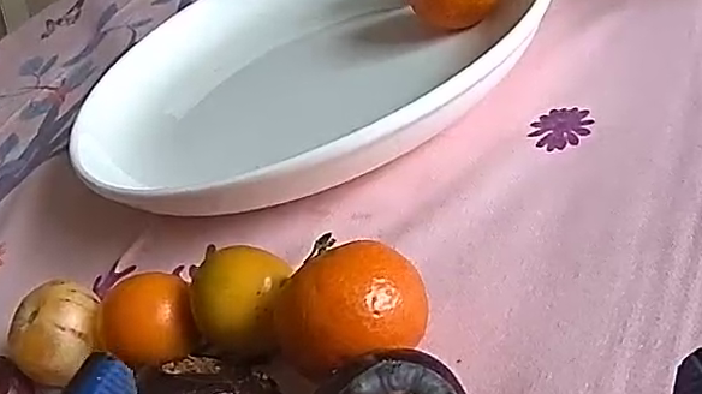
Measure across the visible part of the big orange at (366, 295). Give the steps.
True size ≈ 4.4 cm
Edge pixels: (275, 326), (421, 278)
Size in the image = √((421 - 275)² + (326 - 278)²) = 154 px
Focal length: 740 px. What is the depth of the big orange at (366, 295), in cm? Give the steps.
Distance from the camera = focal length × true size / size in the image = 740 × 4.4 / 154 = 21.1 cm
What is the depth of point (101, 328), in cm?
24.1
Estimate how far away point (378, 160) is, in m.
0.277
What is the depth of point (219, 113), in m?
0.384
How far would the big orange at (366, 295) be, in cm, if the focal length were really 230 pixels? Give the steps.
Distance from the camera = focal length × true size / size in the image = 230 × 4.4 / 154 = 6.6 cm
